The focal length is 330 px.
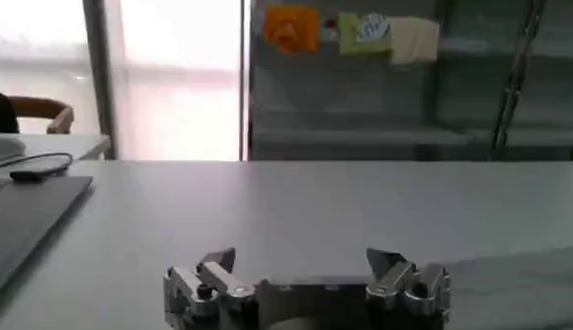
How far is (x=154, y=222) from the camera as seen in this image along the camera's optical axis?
402 mm

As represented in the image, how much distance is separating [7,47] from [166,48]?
742 mm

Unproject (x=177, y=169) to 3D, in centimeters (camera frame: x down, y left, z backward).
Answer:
(0.8, 19.9, -59.1)

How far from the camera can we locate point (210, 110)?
67.59 inches

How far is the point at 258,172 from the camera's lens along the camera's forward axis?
1.982 feet

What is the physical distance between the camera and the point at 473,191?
1.879ft

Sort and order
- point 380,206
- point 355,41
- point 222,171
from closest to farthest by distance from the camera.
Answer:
point 380,206 < point 222,171 < point 355,41

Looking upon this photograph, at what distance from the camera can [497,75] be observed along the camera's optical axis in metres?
1.61

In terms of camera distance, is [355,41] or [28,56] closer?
[355,41]

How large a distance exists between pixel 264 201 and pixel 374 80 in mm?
1293

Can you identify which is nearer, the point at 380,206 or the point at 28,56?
the point at 380,206

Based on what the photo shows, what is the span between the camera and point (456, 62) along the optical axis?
156.2cm

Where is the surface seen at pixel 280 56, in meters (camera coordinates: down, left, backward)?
(-0.490, 0.030, -1.493)

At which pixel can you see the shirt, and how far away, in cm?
[529,290], 31.5 cm

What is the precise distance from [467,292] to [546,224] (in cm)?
25.2

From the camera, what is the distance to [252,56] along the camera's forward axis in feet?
3.38

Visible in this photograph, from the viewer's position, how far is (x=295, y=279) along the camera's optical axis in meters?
0.31

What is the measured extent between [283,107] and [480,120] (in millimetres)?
1010
